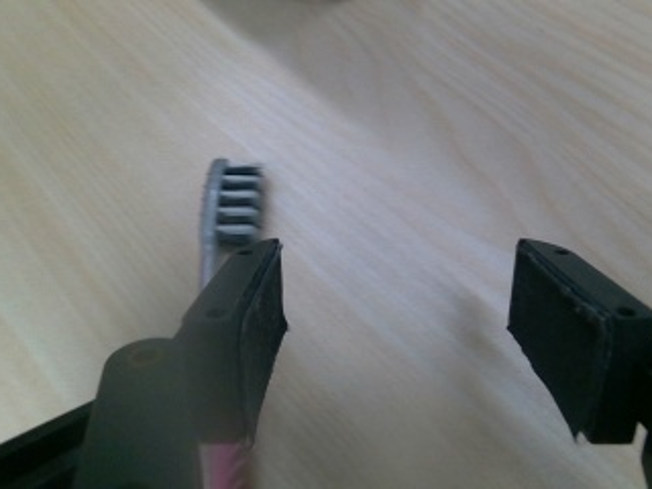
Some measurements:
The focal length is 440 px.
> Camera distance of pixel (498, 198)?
140mm.
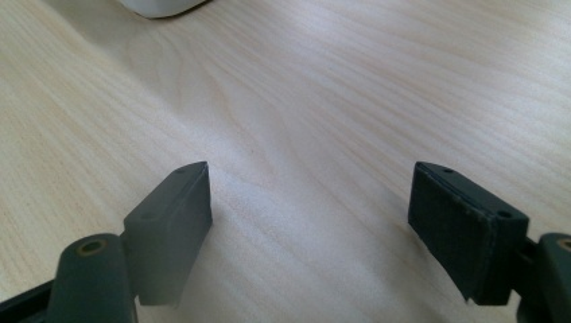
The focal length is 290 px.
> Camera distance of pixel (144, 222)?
62mm.
